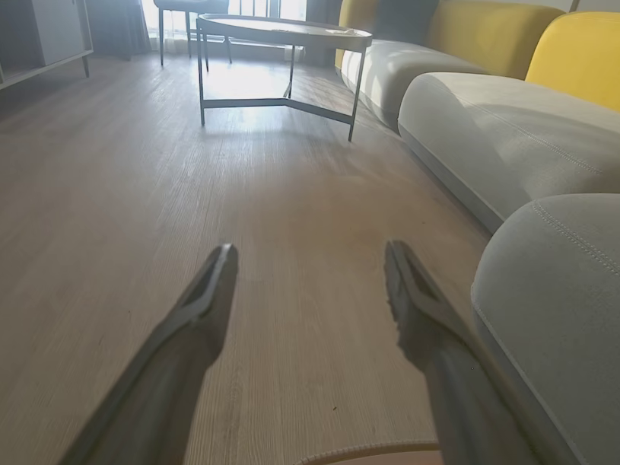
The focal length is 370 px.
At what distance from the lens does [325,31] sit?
62.08 inches

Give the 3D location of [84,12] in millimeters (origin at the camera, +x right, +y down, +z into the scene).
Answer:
(-1366, -1325, 2140)

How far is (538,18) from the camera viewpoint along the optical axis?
5.650 ft

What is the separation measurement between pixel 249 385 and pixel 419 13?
299.5cm

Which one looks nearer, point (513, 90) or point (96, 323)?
point (96, 323)

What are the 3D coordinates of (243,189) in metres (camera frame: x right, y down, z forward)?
(-0.227, -0.150, 1.262)

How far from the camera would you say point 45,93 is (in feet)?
6.546

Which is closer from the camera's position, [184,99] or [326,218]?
[326,218]

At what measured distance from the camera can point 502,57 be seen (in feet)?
6.147

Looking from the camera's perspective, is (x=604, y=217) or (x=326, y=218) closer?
(x=604, y=217)

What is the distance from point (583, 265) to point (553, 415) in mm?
212

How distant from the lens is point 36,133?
1.524m

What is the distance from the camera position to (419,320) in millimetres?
84

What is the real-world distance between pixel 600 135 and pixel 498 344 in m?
0.609

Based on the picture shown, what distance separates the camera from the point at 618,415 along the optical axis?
0.423 m

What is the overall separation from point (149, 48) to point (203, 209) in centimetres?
277.9

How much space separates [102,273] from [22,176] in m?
0.642

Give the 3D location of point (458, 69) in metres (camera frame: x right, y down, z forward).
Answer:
(0.751, -0.828, 1.806)

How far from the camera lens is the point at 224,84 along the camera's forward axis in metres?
2.431

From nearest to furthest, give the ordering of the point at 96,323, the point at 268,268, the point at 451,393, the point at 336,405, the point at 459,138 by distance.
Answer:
the point at 451,393, the point at 336,405, the point at 96,323, the point at 268,268, the point at 459,138

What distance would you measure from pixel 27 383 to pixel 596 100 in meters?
1.866

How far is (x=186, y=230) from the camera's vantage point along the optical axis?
3.417ft

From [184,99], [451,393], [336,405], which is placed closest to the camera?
[451,393]
